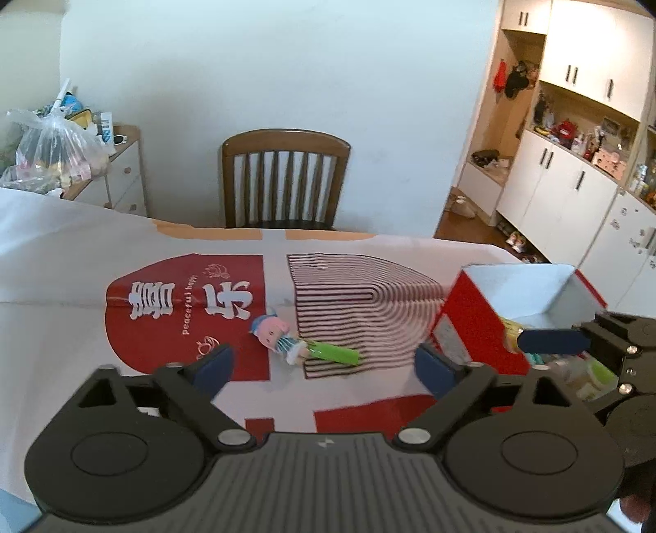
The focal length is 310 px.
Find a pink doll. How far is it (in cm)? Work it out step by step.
Position in the image: (269, 330)
Opposite edges: (272, 349), (289, 326)
Apparent span = √((289 - 272)² + (349 - 326)²) = 29 px
Physical span ≈ 3.2 cm
Depth = focal length × physical span / apparent span = 310 × 3.2 / 29 = 34.2 cm
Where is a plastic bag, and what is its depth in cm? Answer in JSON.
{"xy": [89, 156], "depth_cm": 55.1}
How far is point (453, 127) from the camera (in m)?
1.103
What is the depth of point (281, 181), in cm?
113.1
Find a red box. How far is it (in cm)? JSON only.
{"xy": [540, 297], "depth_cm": 41.9}
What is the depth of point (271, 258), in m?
0.466
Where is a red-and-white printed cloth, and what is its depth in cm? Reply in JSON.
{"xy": [96, 285], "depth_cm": 33.7}
